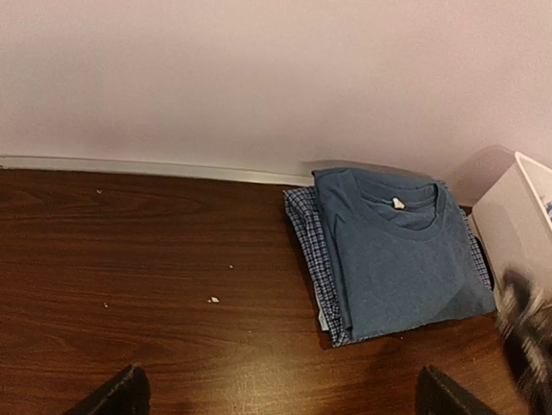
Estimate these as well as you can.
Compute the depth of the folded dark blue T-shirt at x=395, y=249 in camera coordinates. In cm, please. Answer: 38.5 centimeters
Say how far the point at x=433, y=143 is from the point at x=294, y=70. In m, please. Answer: 0.271 meters
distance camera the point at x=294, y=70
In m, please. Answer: 0.357 meters
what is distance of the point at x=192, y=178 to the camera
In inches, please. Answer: 17.6 inches
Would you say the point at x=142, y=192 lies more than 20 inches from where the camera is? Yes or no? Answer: No
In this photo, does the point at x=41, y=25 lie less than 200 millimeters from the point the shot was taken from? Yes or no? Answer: No
